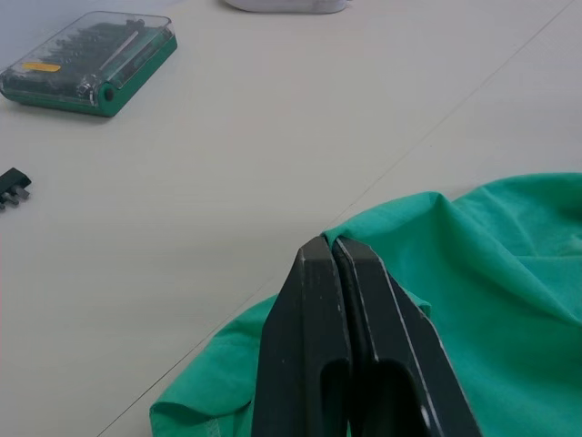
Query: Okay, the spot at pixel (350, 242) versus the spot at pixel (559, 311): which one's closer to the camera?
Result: spot at pixel (350, 242)
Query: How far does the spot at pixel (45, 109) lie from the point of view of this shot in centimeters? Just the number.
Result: 36.6
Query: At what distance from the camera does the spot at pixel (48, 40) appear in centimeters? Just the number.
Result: 39.5
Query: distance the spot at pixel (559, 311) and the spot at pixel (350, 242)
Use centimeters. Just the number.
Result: 13.4
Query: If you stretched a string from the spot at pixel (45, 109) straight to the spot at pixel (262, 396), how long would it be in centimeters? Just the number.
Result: 42.3
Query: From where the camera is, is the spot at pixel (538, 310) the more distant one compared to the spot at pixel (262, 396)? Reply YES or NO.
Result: YES.
